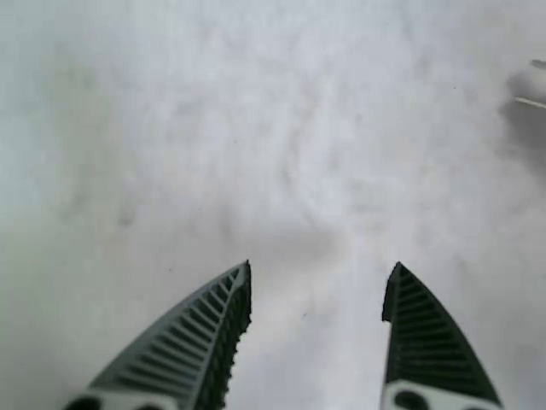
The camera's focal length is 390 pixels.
Question: Tell me the distance from the camera to the point at (216, 262).
Answer: 13.9 cm

Question: Depth estimate for the point at (495, 116), please.
Answer: 12.6 cm

Question: Calculate the distance from the point at (37, 20) to the point at (138, 120).
Answer: 5.5 cm

